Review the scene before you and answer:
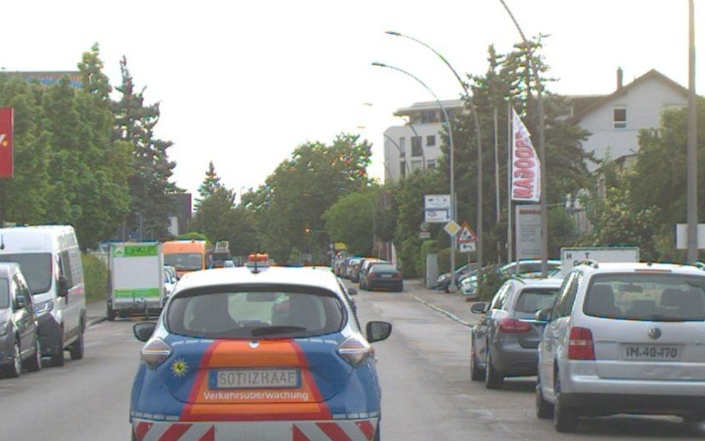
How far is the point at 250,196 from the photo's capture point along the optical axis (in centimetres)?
1895

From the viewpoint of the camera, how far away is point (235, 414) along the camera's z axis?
1874 cm

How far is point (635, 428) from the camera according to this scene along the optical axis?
28557 millimetres

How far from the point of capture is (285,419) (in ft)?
61.6

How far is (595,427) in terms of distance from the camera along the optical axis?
91.2ft

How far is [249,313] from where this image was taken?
18.8 meters

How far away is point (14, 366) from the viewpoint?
1640 inches

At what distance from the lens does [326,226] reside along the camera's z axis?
1889 cm

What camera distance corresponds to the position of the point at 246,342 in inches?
744
